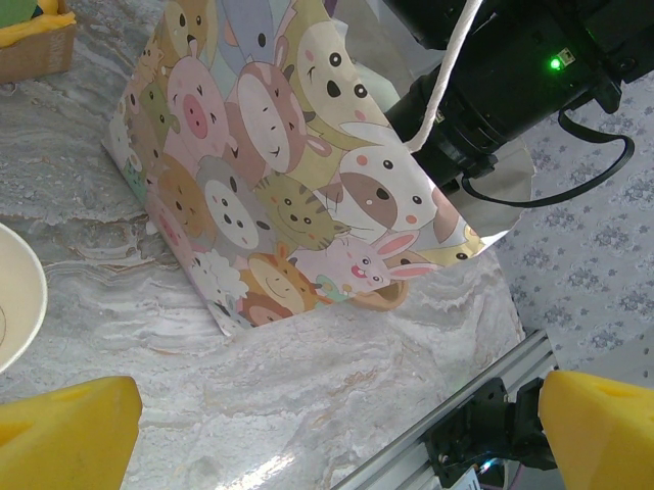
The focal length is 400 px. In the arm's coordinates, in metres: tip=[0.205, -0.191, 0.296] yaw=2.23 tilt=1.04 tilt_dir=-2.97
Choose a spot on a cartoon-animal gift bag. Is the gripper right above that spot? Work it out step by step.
Cartoon-animal gift bag: pixel (297, 184)
Where the gripper would land: (101, 412)
Error right in the image ≈ 0.030 m
Error up in the image ≈ 0.104 m
Image right, in the arm's axes = (cos(yaw), sin(yaw)) = (cos(2.23), sin(2.23)) = (-0.612, 0.790)
Image up, in the arm's axes = (-sin(yaw), cos(yaw)) = (-0.790, -0.612)
Move = error right × image right + error up × image up = 0.030 × (-0.612, 0.790) + 0.104 × (-0.790, -0.612) = (-0.101, -0.040) m
Target = tip + move = (0.205, -0.191) + (-0.101, -0.040) = (0.104, -0.231) m
Distance to move = √((-0.101)² + (-0.040)²) = 0.109 m
Lined up (within 0.02 m)? 0.109 ≥ 0.02, so no
